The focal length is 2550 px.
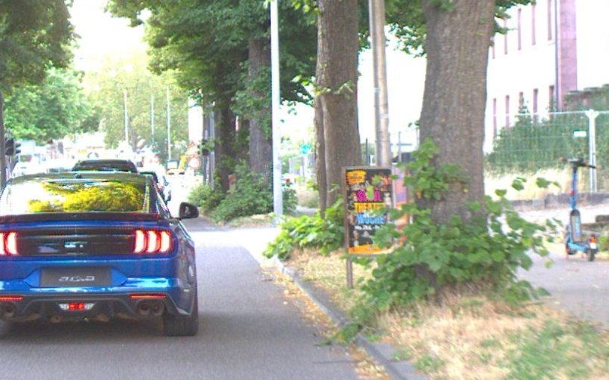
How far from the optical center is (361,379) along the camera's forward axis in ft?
57.6

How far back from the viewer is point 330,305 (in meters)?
25.8

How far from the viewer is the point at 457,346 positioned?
59.3ft

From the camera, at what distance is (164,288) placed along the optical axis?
19352 mm

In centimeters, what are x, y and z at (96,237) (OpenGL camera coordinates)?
(-158, -36, -1935)

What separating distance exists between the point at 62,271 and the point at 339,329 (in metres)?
3.78

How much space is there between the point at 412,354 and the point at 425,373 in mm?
1294

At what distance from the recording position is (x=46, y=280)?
63.2 ft

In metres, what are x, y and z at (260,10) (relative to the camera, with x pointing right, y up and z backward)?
(-0.94, 3.83, -54.97)

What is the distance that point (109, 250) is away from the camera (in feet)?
63.4

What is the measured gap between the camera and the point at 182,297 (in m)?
19.4

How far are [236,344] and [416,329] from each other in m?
2.19

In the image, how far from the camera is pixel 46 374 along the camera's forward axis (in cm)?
1830

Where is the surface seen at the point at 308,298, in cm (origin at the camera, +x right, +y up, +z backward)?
(4, -112, -2656)

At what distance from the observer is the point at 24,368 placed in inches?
740
